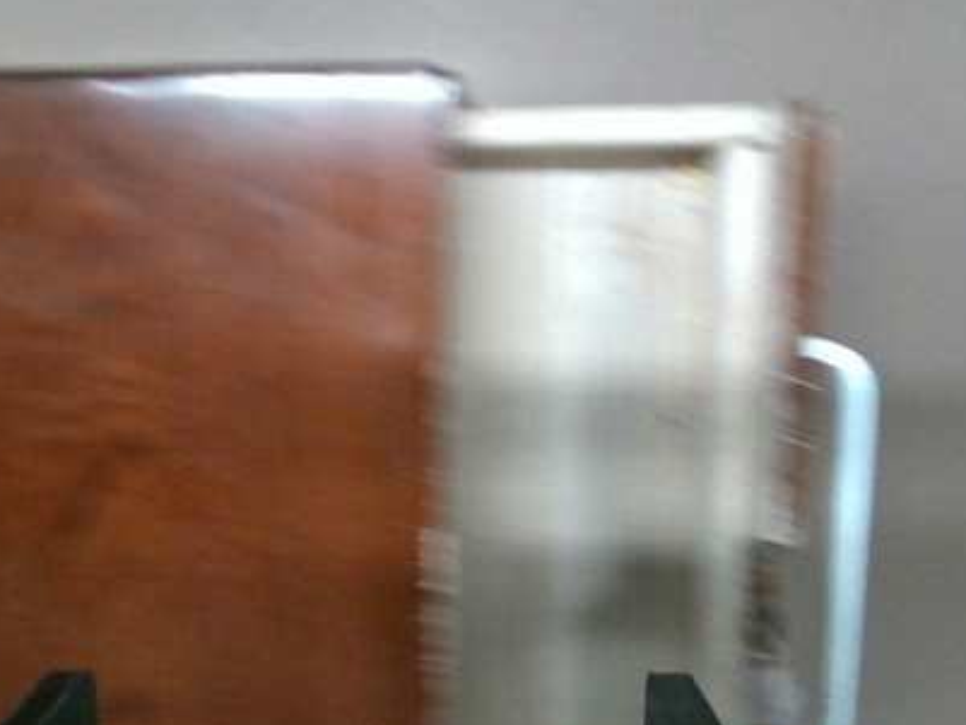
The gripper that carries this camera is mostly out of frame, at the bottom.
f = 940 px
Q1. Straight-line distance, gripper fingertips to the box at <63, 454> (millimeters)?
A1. 177

